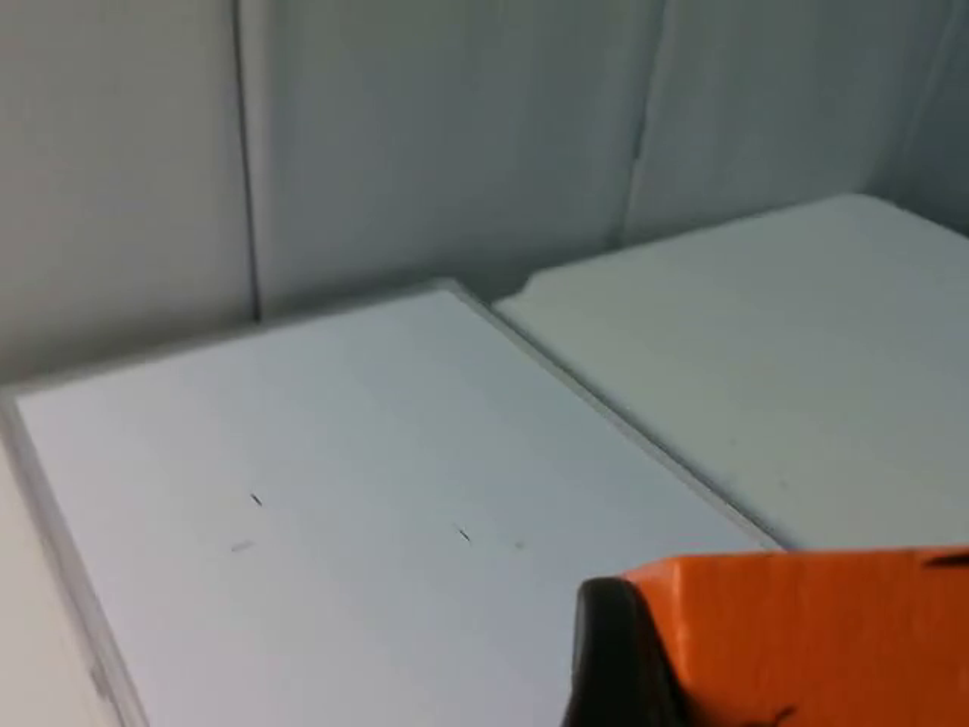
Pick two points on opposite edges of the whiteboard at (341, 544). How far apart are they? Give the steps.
True size ≈ 36.7 cm
Edge pixels: (101, 608), (655, 461)
Size in the image = sqrt((655 - 101)^2 + (608 - 461)^2) = 573 px
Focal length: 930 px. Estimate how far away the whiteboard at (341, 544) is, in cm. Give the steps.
Distance from the camera = focal length * true size / size in the image = 930 * 36.7 / 573 = 59.6 cm
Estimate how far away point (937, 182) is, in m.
1.152
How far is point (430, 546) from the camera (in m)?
0.574
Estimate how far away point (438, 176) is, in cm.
81.1
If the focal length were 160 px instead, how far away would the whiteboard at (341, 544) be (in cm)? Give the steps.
Distance from the camera = focal length * true size / size in the image = 160 * 36.7 / 573 = 10.2 cm
